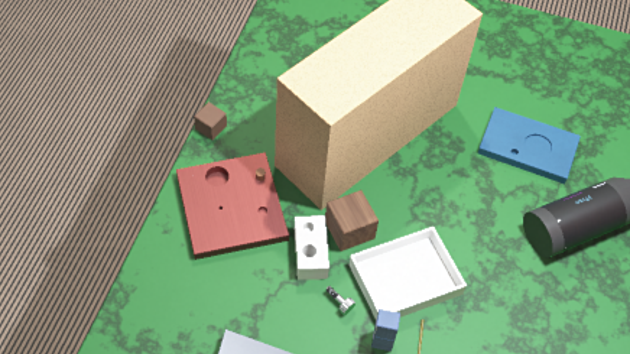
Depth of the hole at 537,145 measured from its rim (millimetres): 3
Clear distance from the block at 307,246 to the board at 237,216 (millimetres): 8
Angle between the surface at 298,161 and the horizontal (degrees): 90
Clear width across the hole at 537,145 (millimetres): 35
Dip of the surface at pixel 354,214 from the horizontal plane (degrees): 0
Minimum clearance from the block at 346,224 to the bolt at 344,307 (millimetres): 50
